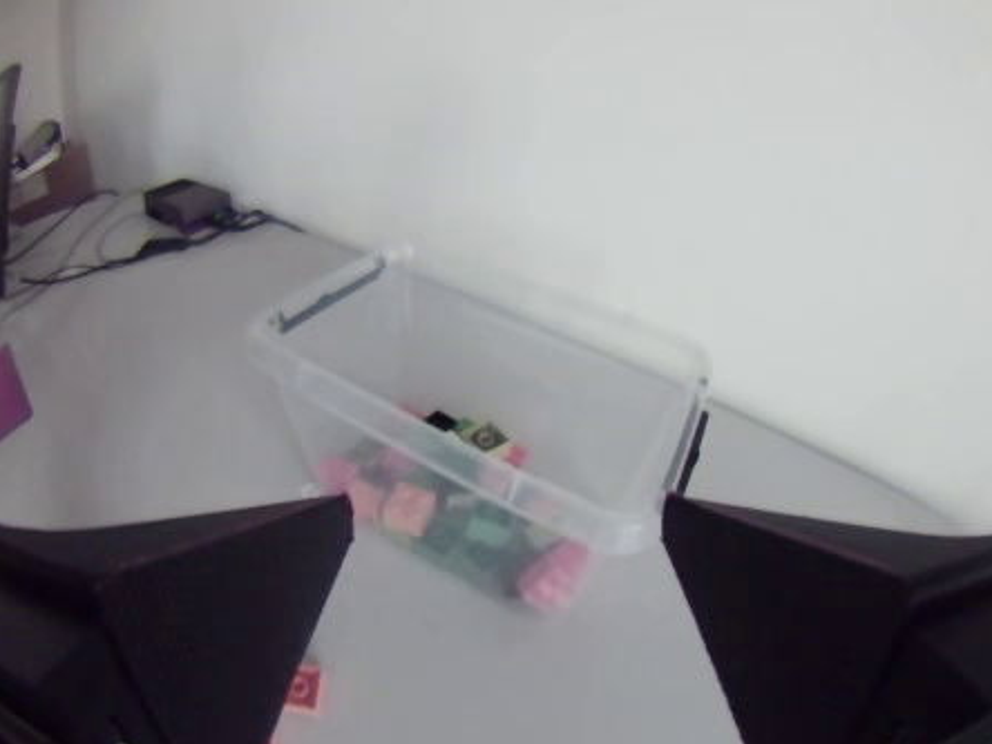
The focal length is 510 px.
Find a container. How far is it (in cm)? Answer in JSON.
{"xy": [407, 345], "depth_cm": 46.7}
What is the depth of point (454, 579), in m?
0.38
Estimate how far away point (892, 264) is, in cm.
41.6
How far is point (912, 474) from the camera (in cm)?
49.6
